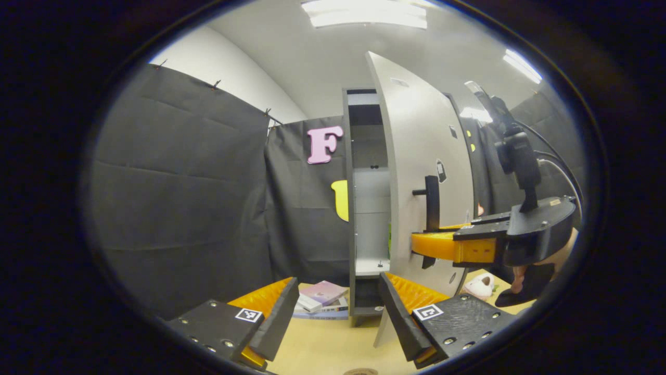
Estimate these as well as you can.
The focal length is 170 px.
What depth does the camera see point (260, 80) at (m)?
approximately 1.597 metres

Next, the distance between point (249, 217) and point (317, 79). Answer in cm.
approximately 247.4 centimetres

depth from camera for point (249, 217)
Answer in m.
approximately 1.003 metres

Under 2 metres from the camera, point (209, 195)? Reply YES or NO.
YES

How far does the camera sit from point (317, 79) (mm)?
approximately 2091 millimetres

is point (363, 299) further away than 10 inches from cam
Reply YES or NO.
YES

